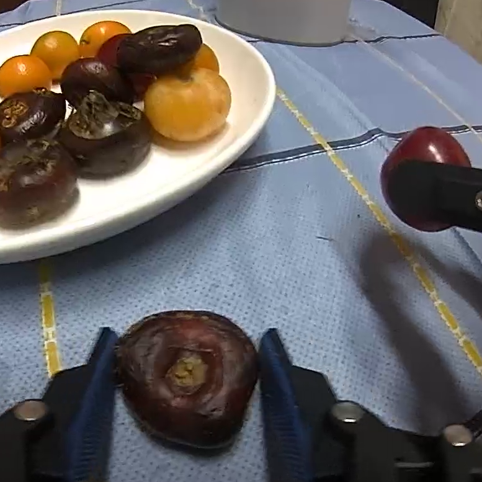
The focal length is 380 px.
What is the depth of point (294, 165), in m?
0.195
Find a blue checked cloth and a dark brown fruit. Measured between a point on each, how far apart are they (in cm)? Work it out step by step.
Blue checked cloth: at (350, 325), depth ≈ 13.5 cm
Dark brown fruit: at (188, 370), depth ≈ 10.5 cm
Gap in the image plane ≈ 6.2 cm
Depth gap = 13.5 - 10.5 = 3.0 cm
Distance = sqrt(gap in the image plane^2 + depth gap^2) = sqrt(6.2^2 + 3.0^2) = 6.9 cm
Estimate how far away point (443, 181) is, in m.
0.094
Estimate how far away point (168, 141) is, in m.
0.190
